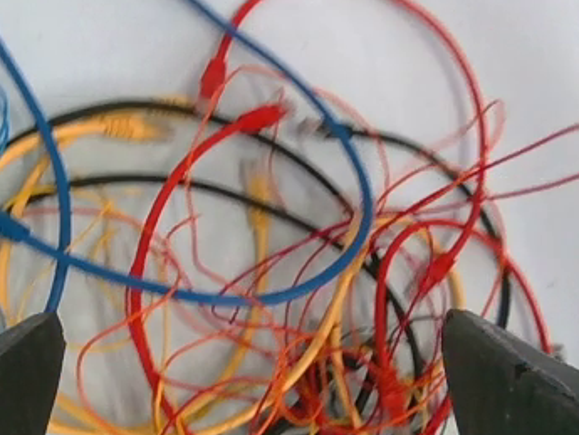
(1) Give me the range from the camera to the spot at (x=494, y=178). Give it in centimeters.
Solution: 51.1cm
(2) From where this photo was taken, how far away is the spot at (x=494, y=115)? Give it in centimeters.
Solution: 52.7cm
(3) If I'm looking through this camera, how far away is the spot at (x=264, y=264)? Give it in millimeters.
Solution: 402mm
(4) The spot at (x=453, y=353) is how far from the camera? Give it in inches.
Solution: 5.6in
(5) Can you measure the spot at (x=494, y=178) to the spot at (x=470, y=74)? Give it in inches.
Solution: 3.2in
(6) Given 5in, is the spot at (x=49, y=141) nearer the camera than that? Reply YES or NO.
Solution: NO
